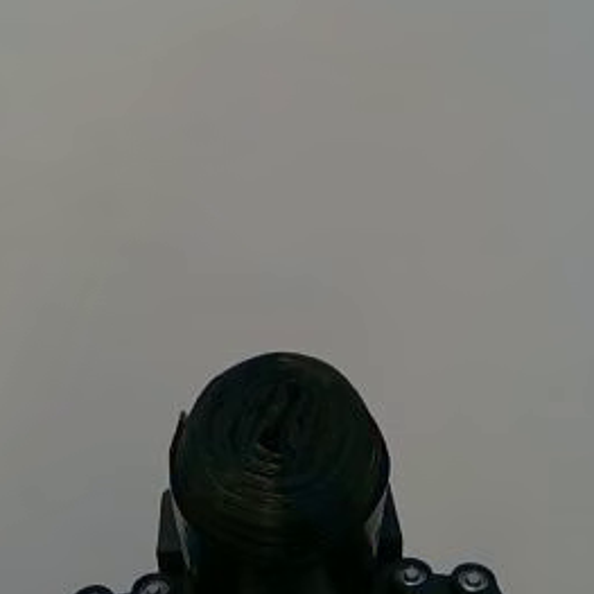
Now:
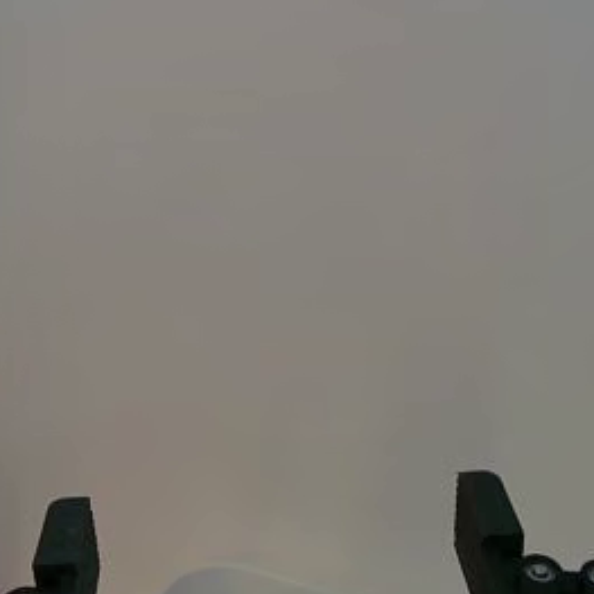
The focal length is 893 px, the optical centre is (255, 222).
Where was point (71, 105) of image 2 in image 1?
[425, 403]
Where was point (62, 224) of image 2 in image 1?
[409, 517]
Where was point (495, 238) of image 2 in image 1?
out of view
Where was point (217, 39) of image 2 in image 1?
[580, 351]
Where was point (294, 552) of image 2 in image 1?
out of view
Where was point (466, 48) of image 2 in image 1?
out of view
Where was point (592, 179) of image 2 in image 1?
out of view
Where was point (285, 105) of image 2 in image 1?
out of view
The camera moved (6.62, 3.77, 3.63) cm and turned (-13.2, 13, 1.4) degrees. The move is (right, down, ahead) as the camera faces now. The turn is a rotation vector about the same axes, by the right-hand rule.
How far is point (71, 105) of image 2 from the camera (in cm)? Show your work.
Match in image 1: (425, 403)
Lens distortion: small
Without the rotation = (425, 403) rotated by (13.2, -13, -1.4) degrees = (220, 191)
Parallax in x = 220 − 71 = 149 px
Pixels from centre = 220 − 255 = -35 px
Depth = (focal length × move right − pixels from centre × move ahead) / parallax = (893 × 6.62 − (-35) × 3.63) / 149 = (5911.66 − (-127.05)) / 149 = 6038.71 / 149 = 40.5 cm
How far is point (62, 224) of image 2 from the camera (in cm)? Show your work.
Match in image 1: (409, 517)
Lens distortion: small
Without the rotation = (409, 517) rotated by (13.2, -13, -1.4) degrees = (206, 297)
Parallax in x = 206 − 62 = 144 px
Pixels from centre = 206 − 255 = -49 px
Depth = (focal length × move right − pixels from centre × move ahead) / parallax = (893 × 6.62 − (-49) × 3.63) / 144 = (5911.66 − (-177.87)) / 144 = 6089.53 / 144 = 42.3 cm
